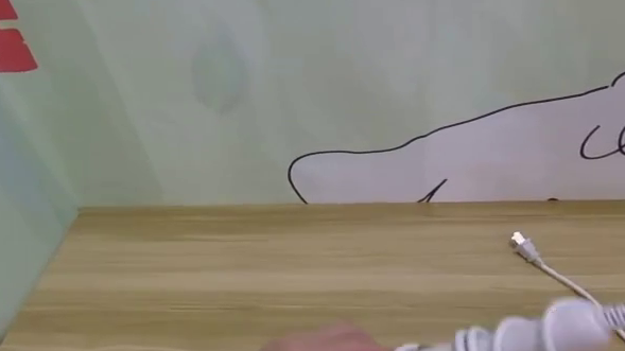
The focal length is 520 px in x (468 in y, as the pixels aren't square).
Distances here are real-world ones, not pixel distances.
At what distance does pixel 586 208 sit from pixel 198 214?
1.651ft

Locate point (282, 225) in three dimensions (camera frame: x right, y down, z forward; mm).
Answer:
(-40, 73, 674)

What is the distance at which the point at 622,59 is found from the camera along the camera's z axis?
0.558 meters

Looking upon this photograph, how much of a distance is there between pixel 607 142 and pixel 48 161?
680 millimetres

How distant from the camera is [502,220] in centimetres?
66.4

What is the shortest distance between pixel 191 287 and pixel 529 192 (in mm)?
449

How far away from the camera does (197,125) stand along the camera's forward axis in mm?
631

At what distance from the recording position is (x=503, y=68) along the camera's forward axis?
566mm

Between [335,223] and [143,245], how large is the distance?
9.80 inches

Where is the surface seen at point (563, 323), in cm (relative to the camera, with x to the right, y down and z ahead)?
(12.5, 8.2, 26.6)

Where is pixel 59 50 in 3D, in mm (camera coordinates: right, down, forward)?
(-283, -155, 565)

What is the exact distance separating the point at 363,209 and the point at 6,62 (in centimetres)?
46.9

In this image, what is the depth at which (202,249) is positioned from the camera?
651 millimetres

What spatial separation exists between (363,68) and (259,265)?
0.281m

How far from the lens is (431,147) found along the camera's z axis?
2.121 feet

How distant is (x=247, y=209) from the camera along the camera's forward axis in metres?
0.709

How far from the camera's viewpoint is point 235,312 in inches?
22.86

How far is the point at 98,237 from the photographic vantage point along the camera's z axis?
67.4cm
